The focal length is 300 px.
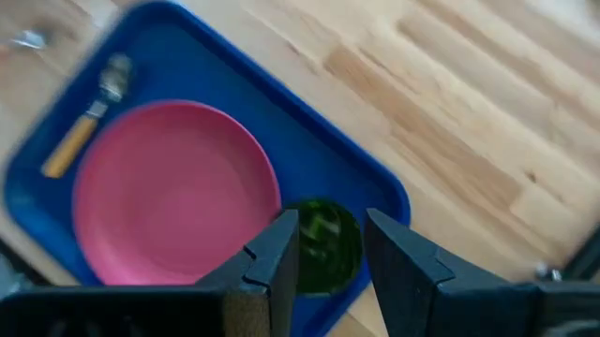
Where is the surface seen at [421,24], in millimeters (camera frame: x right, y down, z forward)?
(144, -180, 375)

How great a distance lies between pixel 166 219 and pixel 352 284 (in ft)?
0.81

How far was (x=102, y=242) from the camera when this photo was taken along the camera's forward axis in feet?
1.23

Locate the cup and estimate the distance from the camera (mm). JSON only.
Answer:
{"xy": [322, 248], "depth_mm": 335}

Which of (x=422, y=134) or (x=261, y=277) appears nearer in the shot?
(x=261, y=277)

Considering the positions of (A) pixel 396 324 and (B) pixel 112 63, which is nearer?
(A) pixel 396 324

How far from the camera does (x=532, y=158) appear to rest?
1.184 feet

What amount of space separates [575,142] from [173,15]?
519 millimetres

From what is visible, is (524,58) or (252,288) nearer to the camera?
(252,288)

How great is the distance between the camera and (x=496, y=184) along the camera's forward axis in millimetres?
365

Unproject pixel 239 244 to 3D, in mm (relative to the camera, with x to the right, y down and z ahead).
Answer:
(-83, 95, 381)

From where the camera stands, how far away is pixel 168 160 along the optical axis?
0.39 meters

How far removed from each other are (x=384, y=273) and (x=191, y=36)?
0.41 metres

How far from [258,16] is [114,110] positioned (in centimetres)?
23.0

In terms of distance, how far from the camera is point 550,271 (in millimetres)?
356

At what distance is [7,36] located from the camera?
42.5 centimetres

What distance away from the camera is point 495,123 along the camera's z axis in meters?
0.37

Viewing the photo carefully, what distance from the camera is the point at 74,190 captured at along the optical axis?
1.346 ft
